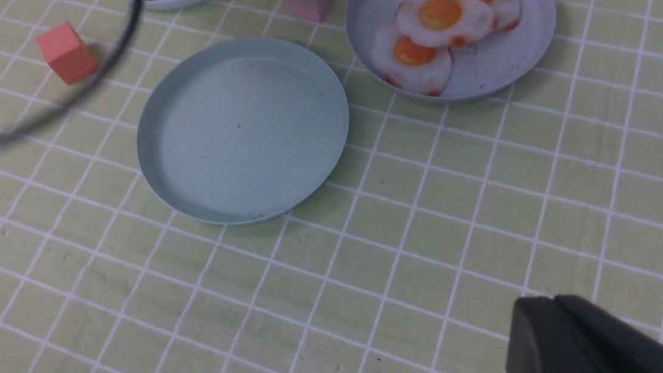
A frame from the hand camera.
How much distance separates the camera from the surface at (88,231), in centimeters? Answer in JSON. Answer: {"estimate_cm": 47}
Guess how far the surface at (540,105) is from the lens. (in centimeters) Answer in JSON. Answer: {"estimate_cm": 47}
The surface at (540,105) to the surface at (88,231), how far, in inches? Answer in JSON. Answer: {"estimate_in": 16}
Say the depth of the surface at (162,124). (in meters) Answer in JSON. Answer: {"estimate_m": 0.50}
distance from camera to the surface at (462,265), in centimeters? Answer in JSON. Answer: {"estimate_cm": 42}
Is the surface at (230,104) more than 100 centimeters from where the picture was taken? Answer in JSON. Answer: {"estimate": false}
